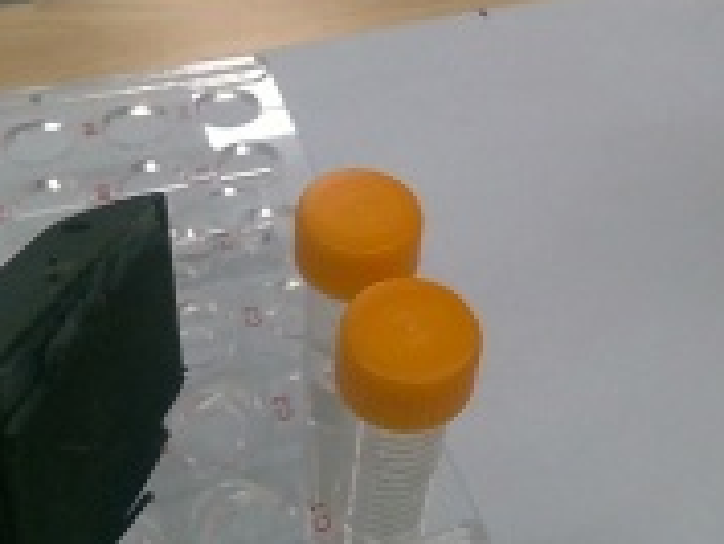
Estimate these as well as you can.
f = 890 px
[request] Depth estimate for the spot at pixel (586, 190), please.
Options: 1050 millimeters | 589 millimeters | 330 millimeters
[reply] 330 millimeters
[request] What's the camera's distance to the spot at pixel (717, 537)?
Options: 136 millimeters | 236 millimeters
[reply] 236 millimeters
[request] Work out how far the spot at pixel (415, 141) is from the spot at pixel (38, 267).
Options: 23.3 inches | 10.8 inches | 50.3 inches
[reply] 10.8 inches
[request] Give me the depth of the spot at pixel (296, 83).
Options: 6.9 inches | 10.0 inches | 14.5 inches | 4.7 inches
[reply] 14.5 inches
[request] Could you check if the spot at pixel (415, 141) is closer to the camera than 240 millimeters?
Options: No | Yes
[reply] No
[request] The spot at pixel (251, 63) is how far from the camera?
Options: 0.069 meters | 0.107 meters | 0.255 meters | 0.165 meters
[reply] 0.255 meters
